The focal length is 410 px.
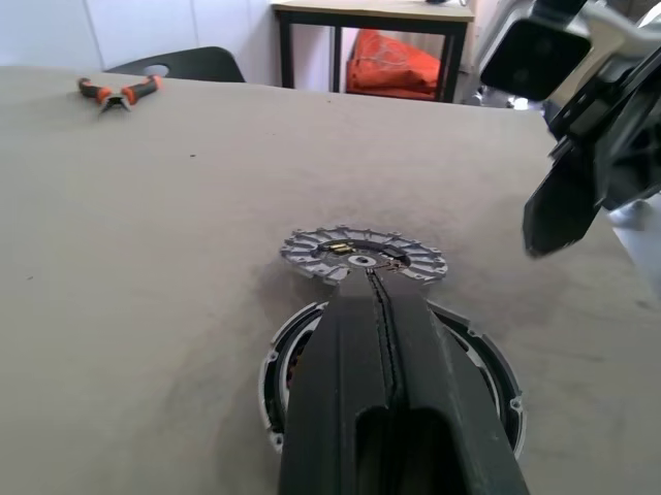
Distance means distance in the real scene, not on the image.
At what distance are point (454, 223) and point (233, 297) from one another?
168 mm

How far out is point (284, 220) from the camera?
0.286 metres

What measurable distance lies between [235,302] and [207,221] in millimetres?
86

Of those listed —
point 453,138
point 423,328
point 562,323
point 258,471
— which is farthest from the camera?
point 453,138

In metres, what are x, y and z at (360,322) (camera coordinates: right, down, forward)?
(0.005, 0.013, 0.072)

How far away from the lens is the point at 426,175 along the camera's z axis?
0.356 meters

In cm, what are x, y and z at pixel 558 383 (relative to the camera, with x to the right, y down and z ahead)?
(10.5, 6.2, 18.4)

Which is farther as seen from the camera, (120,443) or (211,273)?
(211,273)

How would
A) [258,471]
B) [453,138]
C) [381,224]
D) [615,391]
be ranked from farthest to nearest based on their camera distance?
[453,138] → [381,224] → [615,391] → [258,471]

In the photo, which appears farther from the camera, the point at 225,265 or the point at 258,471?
the point at 225,265

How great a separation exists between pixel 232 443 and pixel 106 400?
5.9 cm

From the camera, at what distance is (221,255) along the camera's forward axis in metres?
0.250

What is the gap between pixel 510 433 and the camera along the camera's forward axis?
13.3 centimetres

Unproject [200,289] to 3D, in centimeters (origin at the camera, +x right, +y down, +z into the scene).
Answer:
(-7.2, 2.2, 22.5)

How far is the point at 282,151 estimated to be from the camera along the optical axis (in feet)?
1.258

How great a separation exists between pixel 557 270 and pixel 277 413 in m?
0.206

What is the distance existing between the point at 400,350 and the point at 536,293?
203mm

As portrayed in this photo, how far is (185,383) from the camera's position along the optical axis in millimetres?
176

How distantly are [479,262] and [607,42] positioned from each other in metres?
0.132

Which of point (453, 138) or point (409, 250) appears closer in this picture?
point (409, 250)

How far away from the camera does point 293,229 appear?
0.276 m

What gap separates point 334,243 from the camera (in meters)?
0.234

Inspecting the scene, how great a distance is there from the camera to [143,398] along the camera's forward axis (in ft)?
0.554
